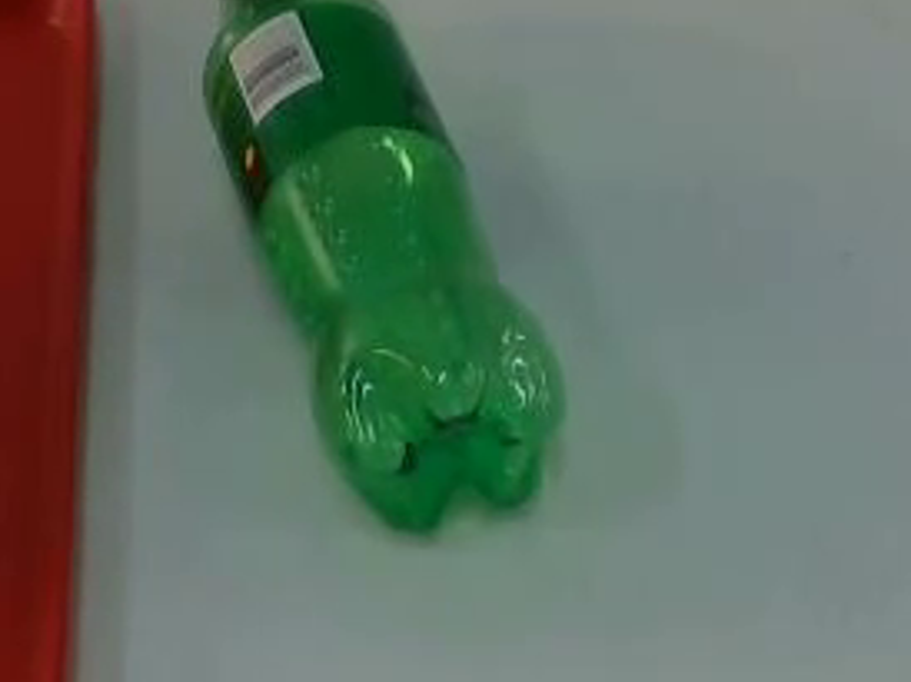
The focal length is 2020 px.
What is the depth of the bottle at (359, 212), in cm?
53.1
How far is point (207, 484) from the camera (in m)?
0.53
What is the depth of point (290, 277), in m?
0.53
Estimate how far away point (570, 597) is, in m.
0.50
